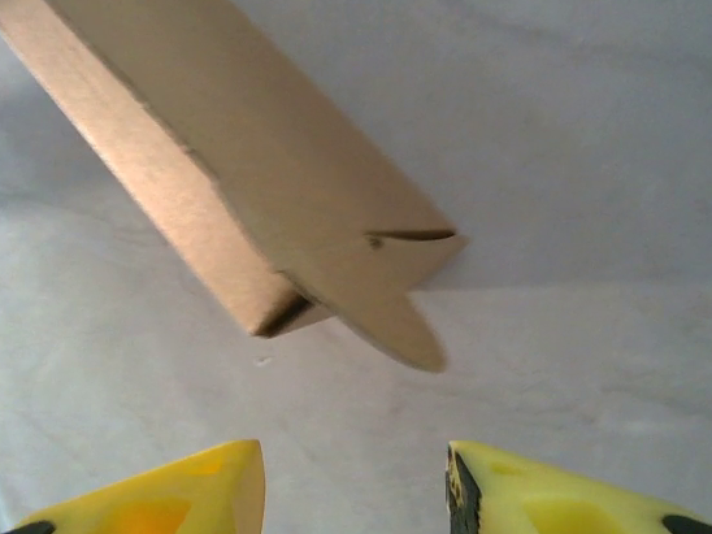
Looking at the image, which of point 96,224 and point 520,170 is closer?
point 520,170

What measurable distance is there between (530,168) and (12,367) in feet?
1.01

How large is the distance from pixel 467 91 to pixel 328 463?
20.6cm

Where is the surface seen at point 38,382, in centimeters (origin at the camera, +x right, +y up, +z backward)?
(-18.0, -6.6, -28.2)

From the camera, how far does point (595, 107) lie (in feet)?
0.87

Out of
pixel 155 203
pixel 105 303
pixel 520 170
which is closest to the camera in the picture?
pixel 155 203

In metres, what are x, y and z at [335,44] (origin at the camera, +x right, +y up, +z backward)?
(-0.012, 0.129, -0.297)

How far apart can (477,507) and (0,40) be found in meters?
0.42

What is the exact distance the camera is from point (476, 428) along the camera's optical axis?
239 millimetres

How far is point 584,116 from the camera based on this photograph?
26.4cm

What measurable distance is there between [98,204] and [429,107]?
0.20 metres

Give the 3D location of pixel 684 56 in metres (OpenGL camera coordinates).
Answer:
(0.167, 0.107, -0.262)

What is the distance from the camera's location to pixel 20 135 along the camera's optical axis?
1.056 feet

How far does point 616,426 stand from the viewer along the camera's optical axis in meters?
0.23

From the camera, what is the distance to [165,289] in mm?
282

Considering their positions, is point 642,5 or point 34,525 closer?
point 34,525

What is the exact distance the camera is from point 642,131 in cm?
25.7

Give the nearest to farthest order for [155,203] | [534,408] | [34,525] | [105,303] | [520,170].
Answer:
[34,525]
[155,203]
[534,408]
[520,170]
[105,303]

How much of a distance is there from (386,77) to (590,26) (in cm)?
11.1

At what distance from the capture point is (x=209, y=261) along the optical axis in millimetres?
133

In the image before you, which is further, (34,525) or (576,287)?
(576,287)

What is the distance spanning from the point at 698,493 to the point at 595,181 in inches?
5.80

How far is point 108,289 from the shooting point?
0.943ft
